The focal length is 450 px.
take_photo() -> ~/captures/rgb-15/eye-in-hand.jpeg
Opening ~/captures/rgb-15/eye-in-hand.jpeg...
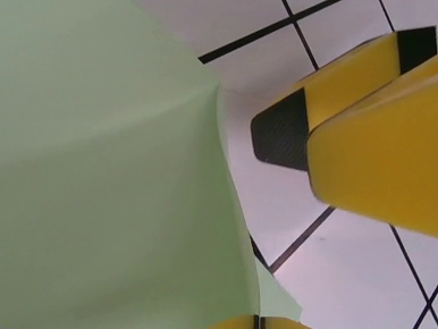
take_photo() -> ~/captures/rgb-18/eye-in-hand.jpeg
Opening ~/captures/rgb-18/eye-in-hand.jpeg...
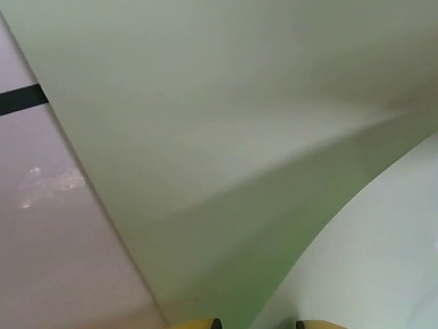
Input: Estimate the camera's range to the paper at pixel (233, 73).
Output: Close to 114 millimeters.
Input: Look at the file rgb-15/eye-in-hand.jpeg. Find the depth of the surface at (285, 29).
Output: It's 247 millimeters away.
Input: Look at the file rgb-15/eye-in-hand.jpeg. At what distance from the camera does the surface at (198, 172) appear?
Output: Looks like 196 millimeters.
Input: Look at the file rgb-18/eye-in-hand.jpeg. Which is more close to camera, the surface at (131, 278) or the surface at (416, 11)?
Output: The surface at (131, 278) is nearer.
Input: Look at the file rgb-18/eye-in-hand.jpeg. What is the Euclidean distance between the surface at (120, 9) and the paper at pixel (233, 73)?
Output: Estimated: 31 millimeters.
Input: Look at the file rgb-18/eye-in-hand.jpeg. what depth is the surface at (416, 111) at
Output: Close to 153 millimeters.
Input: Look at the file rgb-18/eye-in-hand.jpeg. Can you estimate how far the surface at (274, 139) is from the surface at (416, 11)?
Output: 81 millimeters
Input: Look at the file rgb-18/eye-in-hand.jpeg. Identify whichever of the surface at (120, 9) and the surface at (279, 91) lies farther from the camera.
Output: The surface at (279, 91) is more distant.
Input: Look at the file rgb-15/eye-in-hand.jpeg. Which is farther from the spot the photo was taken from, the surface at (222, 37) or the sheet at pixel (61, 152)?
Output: I'd go with the surface at (222, 37).
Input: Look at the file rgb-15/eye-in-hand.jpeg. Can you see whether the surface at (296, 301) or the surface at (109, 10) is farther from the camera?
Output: The surface at (296, 301) is more distant.
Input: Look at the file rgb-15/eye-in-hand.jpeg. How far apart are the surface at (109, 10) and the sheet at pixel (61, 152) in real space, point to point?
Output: About 63 millimeters apart.
